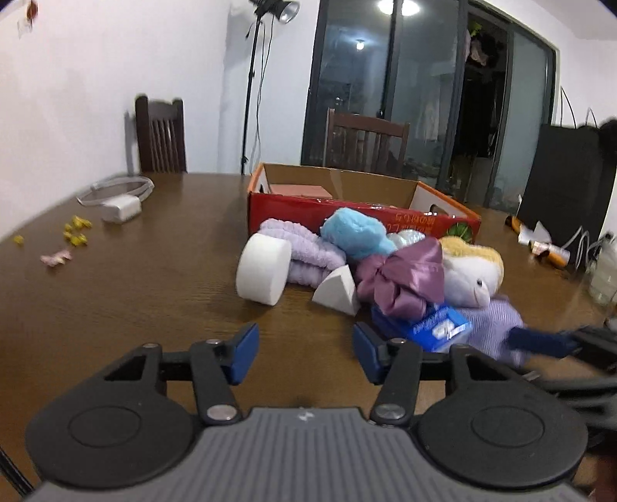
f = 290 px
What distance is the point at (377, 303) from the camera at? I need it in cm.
21.4 cm, roughly.
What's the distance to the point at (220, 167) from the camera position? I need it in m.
Looks like 1.929 m.
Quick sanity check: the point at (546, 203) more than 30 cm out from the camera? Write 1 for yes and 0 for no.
1
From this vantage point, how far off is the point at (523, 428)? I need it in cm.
About 4.2 cm.
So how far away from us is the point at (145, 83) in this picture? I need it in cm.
Estimated at 72.7 cm.
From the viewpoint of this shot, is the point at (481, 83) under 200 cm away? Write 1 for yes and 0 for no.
0
